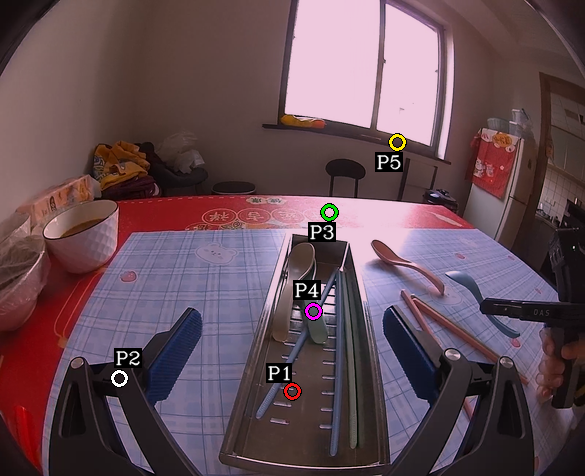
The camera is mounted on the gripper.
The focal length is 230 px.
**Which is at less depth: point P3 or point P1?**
point P1

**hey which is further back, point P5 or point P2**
point P5

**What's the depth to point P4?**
0.219 meters

